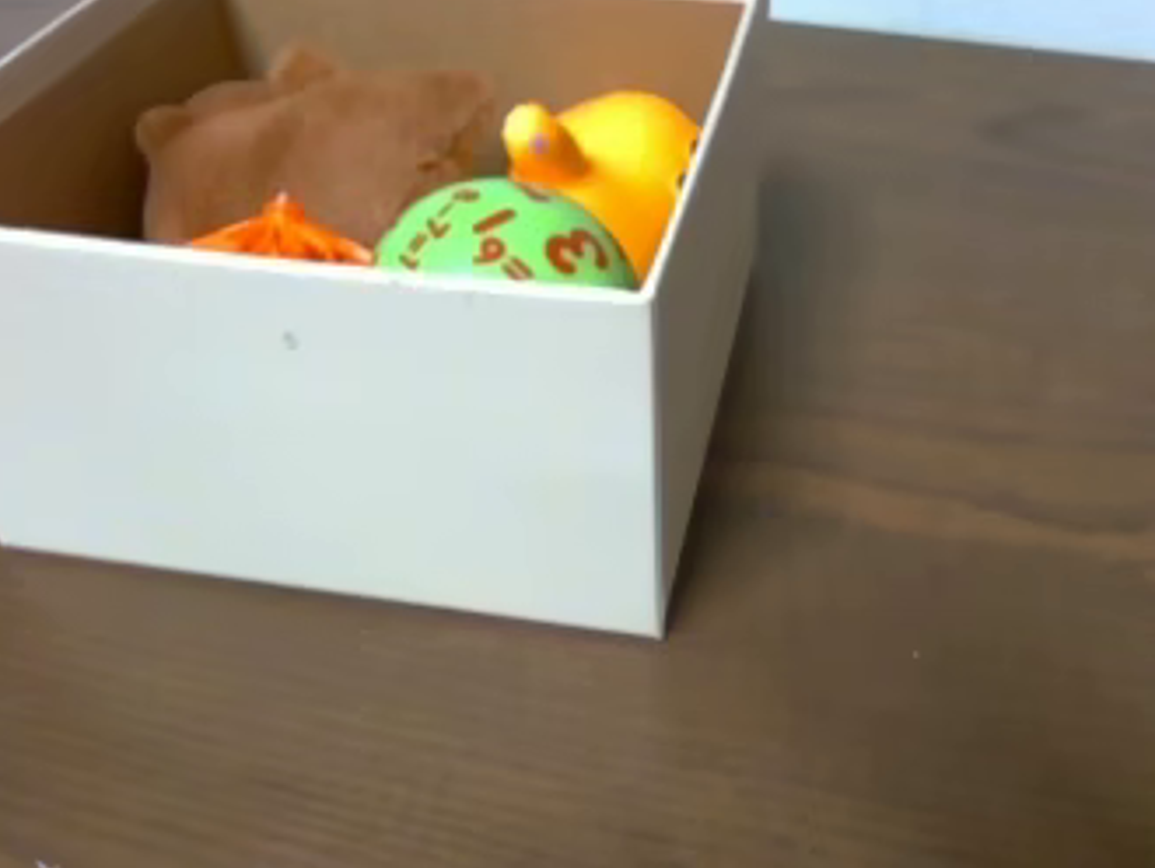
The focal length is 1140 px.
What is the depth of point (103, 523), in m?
0.294
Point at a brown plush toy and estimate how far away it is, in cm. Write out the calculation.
Location: (327, 134)
Edges: (138, 145), (484, 145)
Apparent size = 484 - 138 = 346 px
True size: about 9.9 cm
Depth = focal length * true size / apparent size = 1140 * 9.9 / 346 = 32.6 cm
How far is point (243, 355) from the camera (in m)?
0.239
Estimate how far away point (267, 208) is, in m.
0.285
